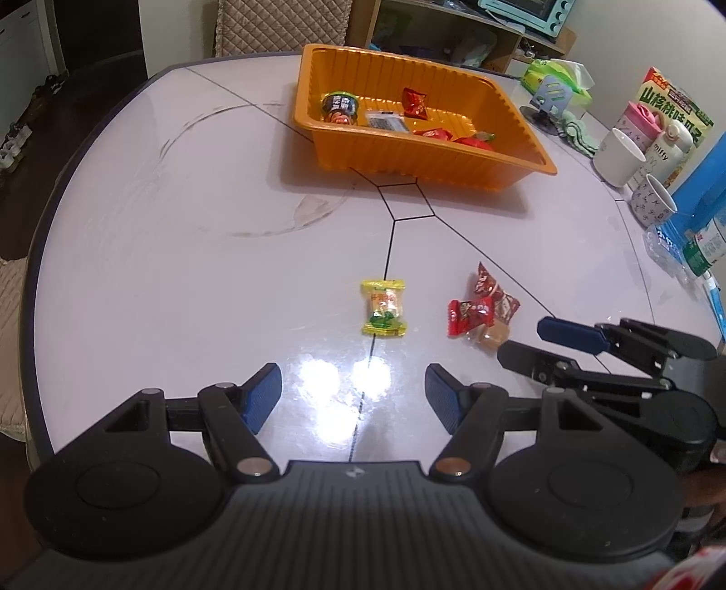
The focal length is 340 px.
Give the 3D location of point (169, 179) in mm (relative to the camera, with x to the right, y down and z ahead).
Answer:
(-182, -105, 284)

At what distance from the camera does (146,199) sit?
26.9cm

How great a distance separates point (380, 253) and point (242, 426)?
0.735 feet

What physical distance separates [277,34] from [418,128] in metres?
0.83

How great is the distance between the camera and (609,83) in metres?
0.86

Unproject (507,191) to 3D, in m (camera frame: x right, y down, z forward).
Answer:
(0.184, -0.116, 0.368)

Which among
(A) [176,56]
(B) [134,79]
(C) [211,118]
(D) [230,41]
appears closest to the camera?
(C) [211,118]

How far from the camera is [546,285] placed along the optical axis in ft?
1.00

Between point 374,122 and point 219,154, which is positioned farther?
point 374,122

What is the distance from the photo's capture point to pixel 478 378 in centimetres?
24.4

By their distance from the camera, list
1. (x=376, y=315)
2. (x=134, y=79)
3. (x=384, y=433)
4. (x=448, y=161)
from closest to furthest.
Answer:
1. (x=384, y=433)
2. (x=376, y=315)
3. (x=448, y=161)
4. (x=134, y=79)

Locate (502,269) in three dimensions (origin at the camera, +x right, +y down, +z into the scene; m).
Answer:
(0.142, -0.016, 0.303)

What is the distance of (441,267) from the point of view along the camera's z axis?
289mm

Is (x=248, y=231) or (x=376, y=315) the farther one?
(x=248, y=231)

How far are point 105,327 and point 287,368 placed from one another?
147mm

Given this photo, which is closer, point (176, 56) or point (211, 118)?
point (211, 118)

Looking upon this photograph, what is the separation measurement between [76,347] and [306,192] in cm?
24.4

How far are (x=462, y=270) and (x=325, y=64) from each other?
1.028 feet

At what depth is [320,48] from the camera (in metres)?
0.35

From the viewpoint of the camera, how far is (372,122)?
348 mm

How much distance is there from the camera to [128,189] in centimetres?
27.1

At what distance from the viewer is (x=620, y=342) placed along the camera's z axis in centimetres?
16.9

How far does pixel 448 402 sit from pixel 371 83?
0.42 m
